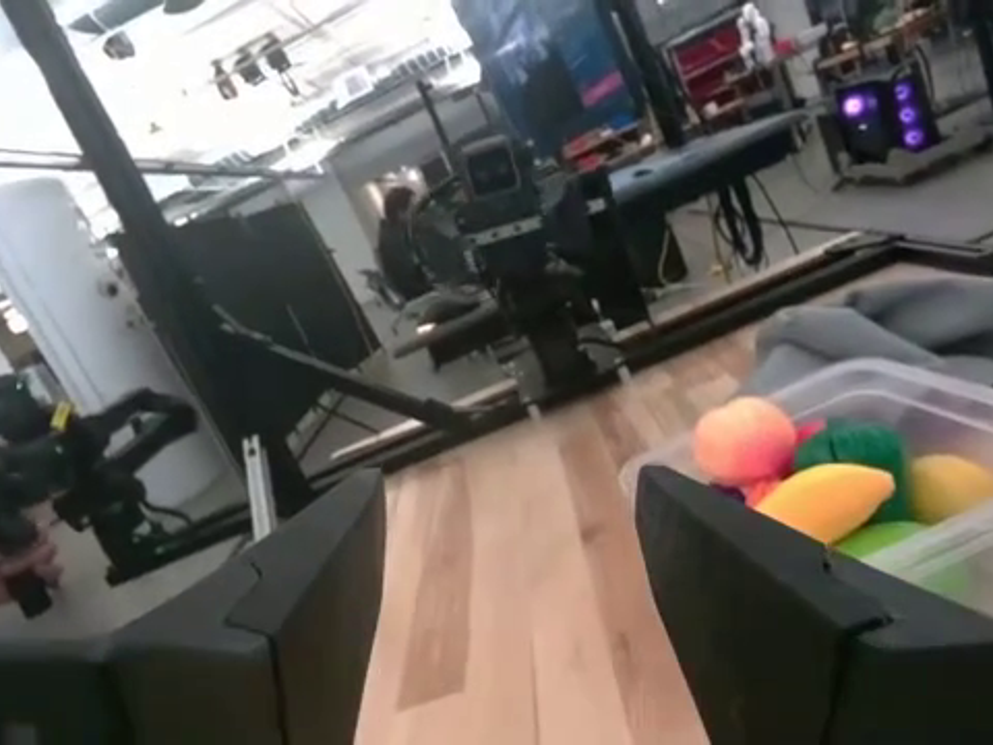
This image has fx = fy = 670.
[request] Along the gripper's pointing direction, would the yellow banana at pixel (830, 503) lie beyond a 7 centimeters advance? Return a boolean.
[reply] true
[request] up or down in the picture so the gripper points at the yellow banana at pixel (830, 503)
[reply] Nudge it down.
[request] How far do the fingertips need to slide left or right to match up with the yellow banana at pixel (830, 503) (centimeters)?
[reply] Should be 15.7 centimeters right.
